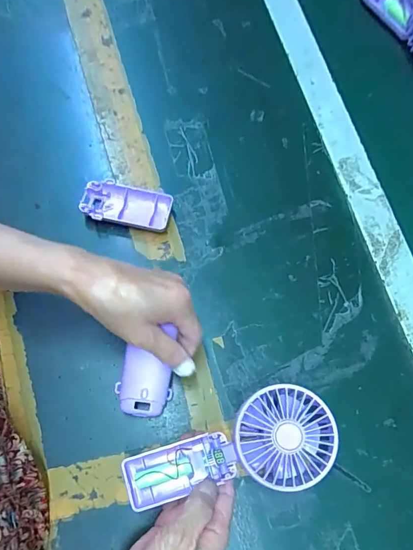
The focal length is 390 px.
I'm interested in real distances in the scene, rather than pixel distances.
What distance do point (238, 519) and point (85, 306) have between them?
0.231 meters

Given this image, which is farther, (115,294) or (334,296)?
(334,296)

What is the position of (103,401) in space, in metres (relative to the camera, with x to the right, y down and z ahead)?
(-0.100, 0.127, 0.355)

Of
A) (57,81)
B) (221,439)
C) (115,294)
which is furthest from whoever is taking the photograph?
(57,81)

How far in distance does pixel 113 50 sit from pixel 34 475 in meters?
0.508

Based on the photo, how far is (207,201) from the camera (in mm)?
454

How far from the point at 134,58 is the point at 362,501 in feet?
1.865

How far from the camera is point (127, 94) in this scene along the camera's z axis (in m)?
0.518

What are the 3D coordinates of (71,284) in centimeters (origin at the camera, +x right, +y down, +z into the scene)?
(-10.1, 1.2, 29.0)

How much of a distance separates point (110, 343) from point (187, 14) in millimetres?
448

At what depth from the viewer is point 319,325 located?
397 millimetres

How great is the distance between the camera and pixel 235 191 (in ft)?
1.518

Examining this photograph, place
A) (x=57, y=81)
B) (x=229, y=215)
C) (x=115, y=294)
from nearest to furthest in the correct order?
(x=115, y=294) → (x=229, y=215) → (x=57, y=81)

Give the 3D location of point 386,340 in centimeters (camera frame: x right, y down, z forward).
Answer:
(18.0, 7.3, 39.2)

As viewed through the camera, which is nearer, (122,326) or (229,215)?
(122,326)

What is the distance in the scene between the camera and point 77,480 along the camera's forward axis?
0.323 m

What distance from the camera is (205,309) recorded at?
0.400m

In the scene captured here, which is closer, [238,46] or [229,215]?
[229,215]

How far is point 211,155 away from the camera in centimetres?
48.1

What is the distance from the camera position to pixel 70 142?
0.482m

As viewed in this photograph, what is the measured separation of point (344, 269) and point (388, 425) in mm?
163

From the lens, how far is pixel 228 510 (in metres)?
0.289

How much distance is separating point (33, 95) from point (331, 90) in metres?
0.358
